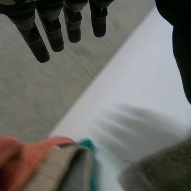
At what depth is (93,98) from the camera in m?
0.47

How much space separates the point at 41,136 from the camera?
528mm

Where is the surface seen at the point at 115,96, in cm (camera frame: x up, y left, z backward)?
(-0.3, -4.8, -37.6)

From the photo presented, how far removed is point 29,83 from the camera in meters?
0.50

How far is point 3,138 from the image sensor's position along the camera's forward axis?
0.20 metres

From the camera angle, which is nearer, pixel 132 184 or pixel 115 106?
pixel 132 184

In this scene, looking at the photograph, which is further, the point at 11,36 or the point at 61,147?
the point at 11,36

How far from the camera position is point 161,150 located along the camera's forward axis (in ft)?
0.63

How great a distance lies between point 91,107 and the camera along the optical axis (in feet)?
1.41

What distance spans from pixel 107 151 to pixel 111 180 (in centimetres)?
5.3

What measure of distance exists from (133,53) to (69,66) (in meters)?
0.22

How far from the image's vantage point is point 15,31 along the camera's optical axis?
0.47 metres

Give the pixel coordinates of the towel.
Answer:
(183, 163)

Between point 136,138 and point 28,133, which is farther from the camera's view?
point 28,133

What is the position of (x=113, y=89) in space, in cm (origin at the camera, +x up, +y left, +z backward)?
(1.5, -4.7, -41.2)

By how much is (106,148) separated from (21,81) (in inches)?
14.11

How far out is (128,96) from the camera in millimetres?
332

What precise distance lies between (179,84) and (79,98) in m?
0.36
